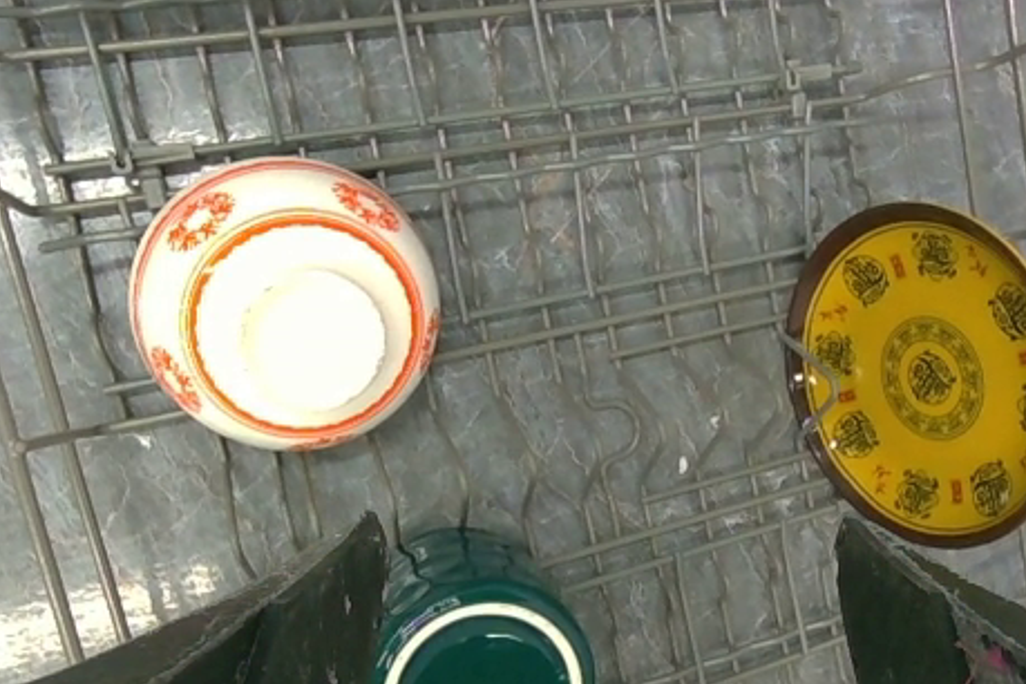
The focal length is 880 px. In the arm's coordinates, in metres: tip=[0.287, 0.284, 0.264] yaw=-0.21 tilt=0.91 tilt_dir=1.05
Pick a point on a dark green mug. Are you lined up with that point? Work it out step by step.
Dark green mug: at (483, 676)
Going straight down, the gripper lands at: (410, 464)
Gap right in the image ≈ 0.010 m
Gap up in the image ≈ -0.068 m
Image right, in the arm's axes = (cos(yaw), sin(yaw)) = (cos(-0.21), sin(-0.21)) = (0.978, -0.208)
Image up, in the arm's axes = (-sin(yaw), cos(yaw)) = (0.208, 0.978)
Move = gap right · image right + gap up · image up = 0.010 · (0.978, -0.208) + (-0.068) · (0.208, 0.978) = (-0.004, -0.069) m
New position = tip + move = (0.287, 0.284) + (-0.004, -0.069) = (0.283, 0.215) m
Distance to move = √((-0.004)² + (-0.069)²) = 0.069 m
Lined up (within 0.02 m)? 0.069 ≥ 0.02, so no
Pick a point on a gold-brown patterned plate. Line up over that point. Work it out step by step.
Gold-brown patterned plate: at (935, 419)
Going straight down, the gripper lands at: (410, 464)
Gap right in the image ≈ 0.217 m
Gap up in the image ≈ 0.018 m
Image right, in the arm's axes = (cos(yaw), sin(yaw)) = (cos(-0.21), sin(-0.21)) = (0.978, -0.208)
Image up, in the arm's axes = (-sin(yaw), cos(yaw)) = (0.208, 0.978)
Move = gap right · image right + gap up · image up = 0.217 · (0.978, -0.208) + 0.018 · (0.208, 0.978) = (0.216, -0.028) m
New position = tip + move = (0.287, 0.284) + (0.216, -0.028) = (0.503, 0.256) m
Distance to move = √(0.216² + (-0.028)²) = 0.218 m
Already lined up (within 0.02 m)? 0.218 ≥ 0.02, so no
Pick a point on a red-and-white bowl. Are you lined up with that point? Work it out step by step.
Red-and-white bowl: at (285, 314)
Going straight down, the gripper lands at: (410, 464)
Gap right in the image ≈ -0.052 m
Gap up in the image ≈ 0.055 m
Image right, in the arm's axes = (cos(yaw), sin(yaw)) = (cos(-0.21), sin(-0.21)) = (0.978, -0.208)
Image up, in the arm's axes = (-sin(yaw), cos(yaw)) = (0.208, 0.978)
Move = gap right · image right + gap up · image up = -0.052 · (0.978, -0.208) + 0.055 · (0.208, 0.978) = (-0.039, 0.065) m
New position = tip + move = (0.287, 0.284) + (-0.039, 0.065) = (0.248, 0.349) m
Distance to move = √((-0.039)² + 0.065²) = 0.076 m
Lined up (within 0.02 m)? 0.076 ≥ 0.02, so no
